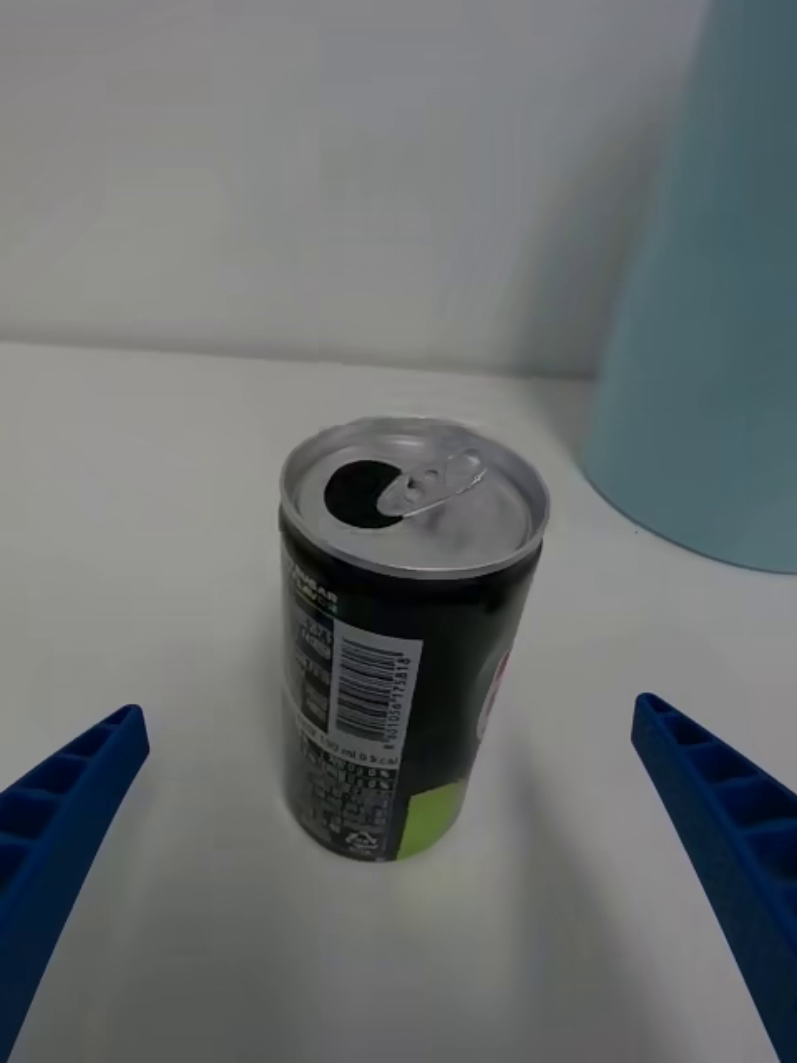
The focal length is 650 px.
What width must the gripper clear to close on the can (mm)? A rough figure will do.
about 48 millimetres

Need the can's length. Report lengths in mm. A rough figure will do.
about 111 millimetres

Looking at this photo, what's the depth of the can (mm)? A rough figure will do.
about 116 millimetres

